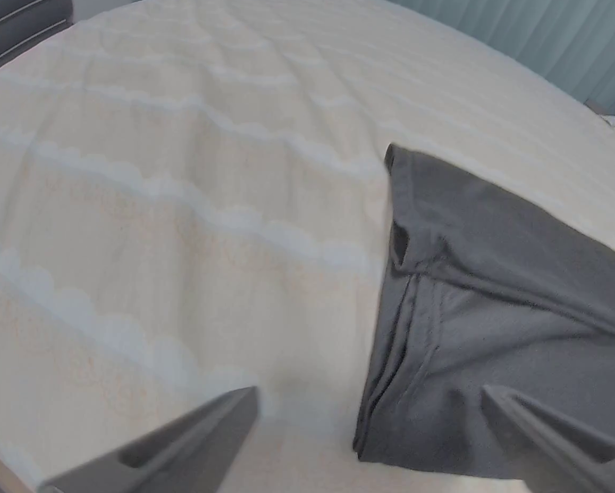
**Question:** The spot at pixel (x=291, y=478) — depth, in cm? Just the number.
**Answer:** 8.3

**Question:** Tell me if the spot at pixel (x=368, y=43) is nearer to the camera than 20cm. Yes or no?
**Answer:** no

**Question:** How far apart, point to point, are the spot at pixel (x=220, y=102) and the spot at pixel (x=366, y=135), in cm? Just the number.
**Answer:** 11.6

